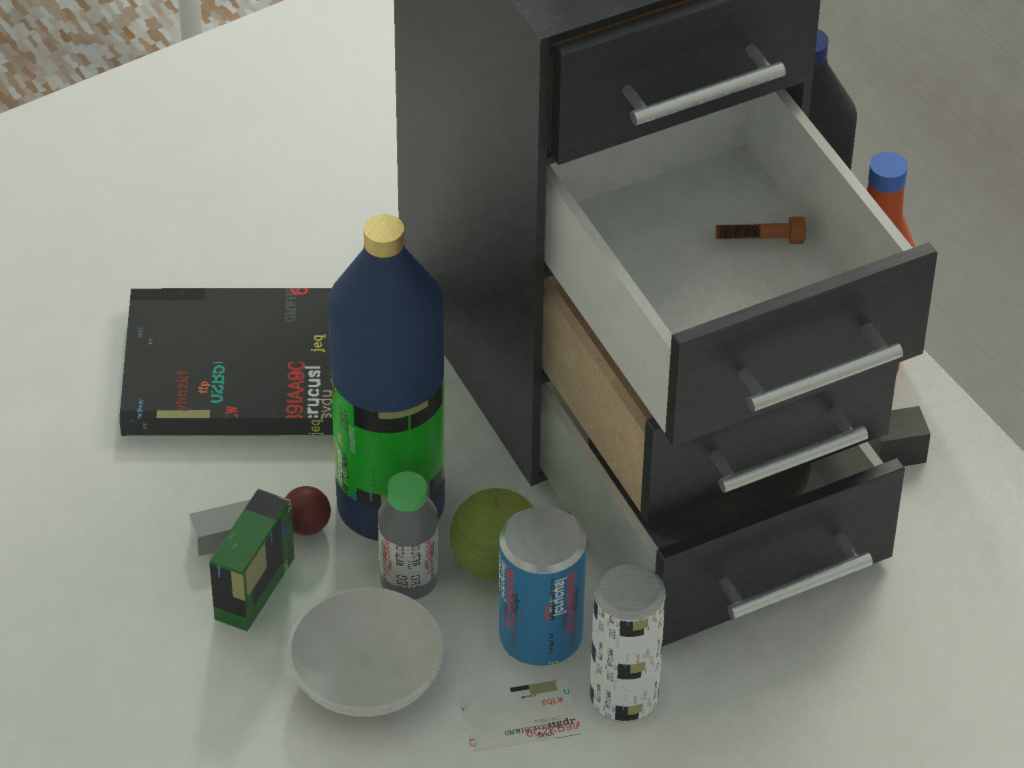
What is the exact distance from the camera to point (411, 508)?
259.6 centimetres

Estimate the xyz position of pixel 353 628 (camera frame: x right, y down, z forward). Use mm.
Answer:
(-124, 191, 2635)

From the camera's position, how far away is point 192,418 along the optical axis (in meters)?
2.766

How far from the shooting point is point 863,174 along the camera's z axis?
3.201 m

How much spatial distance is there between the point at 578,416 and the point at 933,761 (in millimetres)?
380

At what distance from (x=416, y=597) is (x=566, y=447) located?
0.168 meters

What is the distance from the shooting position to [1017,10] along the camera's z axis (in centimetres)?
285.8

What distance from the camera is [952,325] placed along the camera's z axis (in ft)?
10.396

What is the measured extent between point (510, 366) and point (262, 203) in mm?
378

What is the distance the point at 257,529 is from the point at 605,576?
0.290m

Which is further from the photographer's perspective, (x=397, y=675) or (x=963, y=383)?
(x=963, y=383)

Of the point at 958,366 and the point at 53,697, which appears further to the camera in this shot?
the point at 958,366

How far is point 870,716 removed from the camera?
2592mm

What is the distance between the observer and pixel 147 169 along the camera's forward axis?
2993mm

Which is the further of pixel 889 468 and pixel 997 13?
pixel 997 13

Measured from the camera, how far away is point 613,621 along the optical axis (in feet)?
8.185

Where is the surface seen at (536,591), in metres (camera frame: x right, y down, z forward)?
(0.019, 0.157, 2.549)

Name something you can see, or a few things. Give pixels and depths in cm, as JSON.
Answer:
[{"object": "box", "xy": [252, 559], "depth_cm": 259.8}, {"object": "bolt", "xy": [765, 230], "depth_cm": 257.7}]
